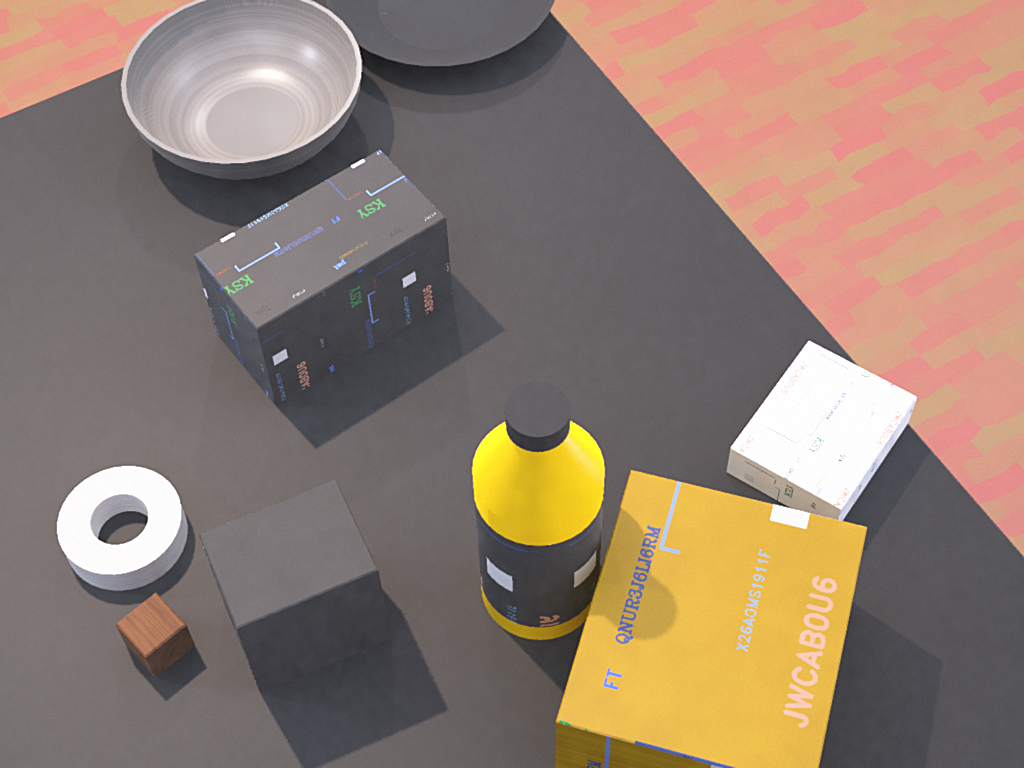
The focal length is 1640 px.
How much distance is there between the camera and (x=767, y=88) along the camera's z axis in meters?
2.21

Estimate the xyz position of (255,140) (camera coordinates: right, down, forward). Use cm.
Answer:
(-16.7, -15.8, 107.1)

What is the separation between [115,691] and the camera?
86.1 centimetres

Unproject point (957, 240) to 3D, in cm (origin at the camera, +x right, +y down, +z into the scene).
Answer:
(55.6, -17.9, 205.3)

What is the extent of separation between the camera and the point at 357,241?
0.93m

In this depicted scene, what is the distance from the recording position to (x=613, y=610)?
796mm

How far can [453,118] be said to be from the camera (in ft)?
3.55

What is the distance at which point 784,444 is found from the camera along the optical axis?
90.6 centimetres

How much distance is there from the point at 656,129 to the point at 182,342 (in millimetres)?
1282

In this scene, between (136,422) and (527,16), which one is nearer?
(136,422)

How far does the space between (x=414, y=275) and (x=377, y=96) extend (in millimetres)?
192

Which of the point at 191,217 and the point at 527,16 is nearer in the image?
the point at 191,217

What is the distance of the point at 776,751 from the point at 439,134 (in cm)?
49.2

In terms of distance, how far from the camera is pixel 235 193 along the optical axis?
105.1cm

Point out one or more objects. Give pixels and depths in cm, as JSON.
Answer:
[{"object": "bowl", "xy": [242, 85], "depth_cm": 109.8}, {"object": "box", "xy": [327, 275], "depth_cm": 91.5}]

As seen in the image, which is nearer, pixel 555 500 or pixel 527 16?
pixel 555 500

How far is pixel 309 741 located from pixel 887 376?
4.073 ft

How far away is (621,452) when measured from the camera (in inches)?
36.88
